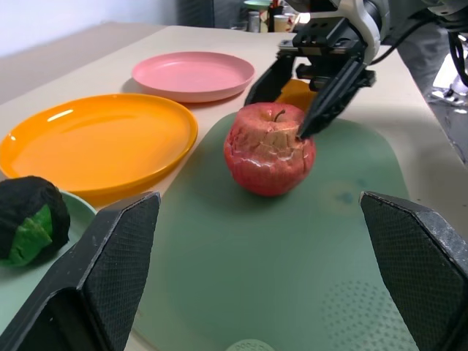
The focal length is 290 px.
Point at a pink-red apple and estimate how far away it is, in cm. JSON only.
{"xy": [268, 160], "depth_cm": 21.5}
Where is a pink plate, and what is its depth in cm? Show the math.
Position in the image: (183, 77)
Edge pixels: (132, 77), (253, 77)
Size in pixels = 253 − 132 = 121 px
Physical size ≈ 18.5 cm
Distance from the camera = focal length × physical size / size in pixels = 290 × 18.5 / 121 = 44.3 cm
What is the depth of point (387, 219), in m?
0.08
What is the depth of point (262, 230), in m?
0.22
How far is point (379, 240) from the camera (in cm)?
9.0
